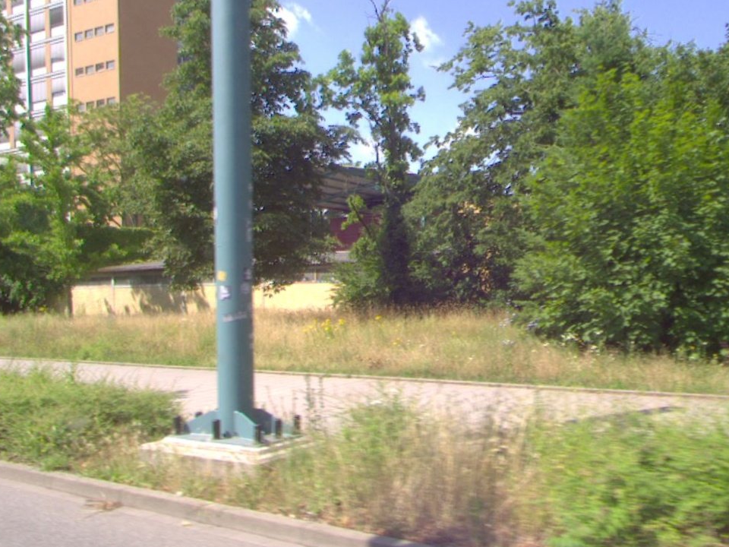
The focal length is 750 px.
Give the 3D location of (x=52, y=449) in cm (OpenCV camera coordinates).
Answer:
(-293, 161, 740)

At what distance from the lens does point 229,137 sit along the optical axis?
22.2 feet

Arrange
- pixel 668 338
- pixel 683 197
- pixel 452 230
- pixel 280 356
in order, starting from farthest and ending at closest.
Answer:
1. pixel 452 230
2. pixel 280 356
3. pixel 668 338
4. pixel 683 197

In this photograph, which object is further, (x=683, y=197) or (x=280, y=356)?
(x=280, y=356)

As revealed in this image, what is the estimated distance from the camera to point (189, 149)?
71.8 ft

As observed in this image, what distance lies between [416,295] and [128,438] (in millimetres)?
21167

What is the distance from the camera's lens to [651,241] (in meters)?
12.4

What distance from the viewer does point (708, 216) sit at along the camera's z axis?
12.9 metres

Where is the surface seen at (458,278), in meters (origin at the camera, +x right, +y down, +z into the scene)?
(3.59, 0.18, 28.10)

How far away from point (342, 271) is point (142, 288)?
1432 centimetres

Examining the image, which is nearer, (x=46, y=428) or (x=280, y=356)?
(x=46, y=428)

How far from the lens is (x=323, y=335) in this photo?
1565cm

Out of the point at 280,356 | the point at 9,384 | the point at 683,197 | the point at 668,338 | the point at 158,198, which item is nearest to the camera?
the point at 9,384

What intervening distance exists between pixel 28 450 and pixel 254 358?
2.37 metres

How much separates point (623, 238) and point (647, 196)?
930 mm

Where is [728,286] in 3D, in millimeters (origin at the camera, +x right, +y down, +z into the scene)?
(6355, 203, 12369)

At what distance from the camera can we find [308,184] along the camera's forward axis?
25399mm

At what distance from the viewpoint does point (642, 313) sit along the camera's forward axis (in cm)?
1205

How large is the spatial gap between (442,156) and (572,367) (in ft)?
44.4

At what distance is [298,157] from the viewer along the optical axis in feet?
78.6

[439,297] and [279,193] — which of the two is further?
[439,297]

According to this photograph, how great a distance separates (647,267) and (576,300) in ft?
5.92

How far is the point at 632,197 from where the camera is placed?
13.6 meters
